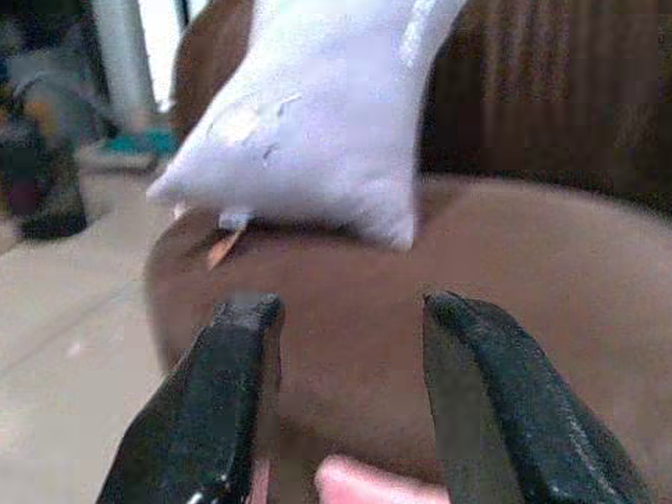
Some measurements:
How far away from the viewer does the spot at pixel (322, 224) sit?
0.593 metres

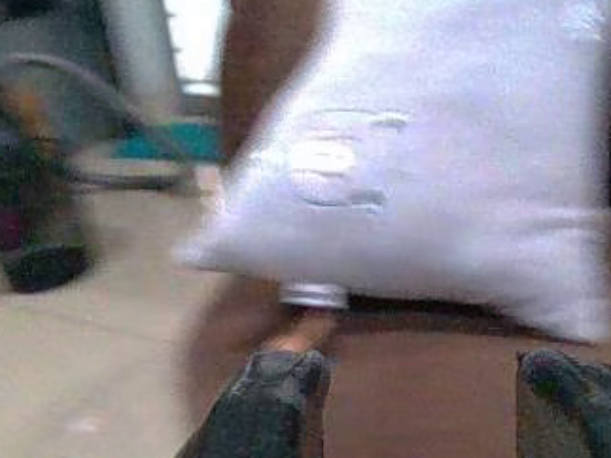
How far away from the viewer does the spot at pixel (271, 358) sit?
0.092 metres

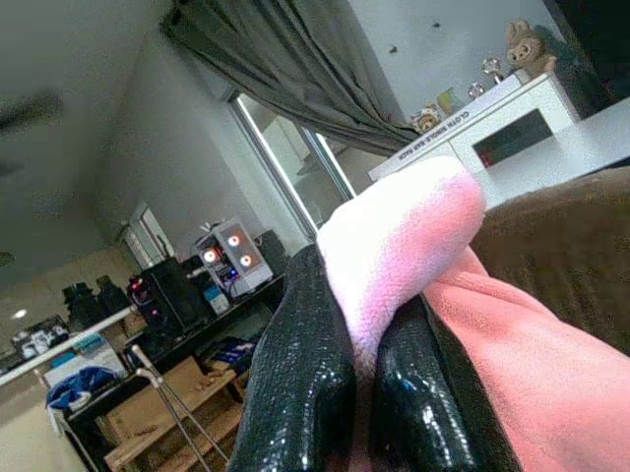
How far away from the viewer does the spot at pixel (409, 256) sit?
0.068 metres

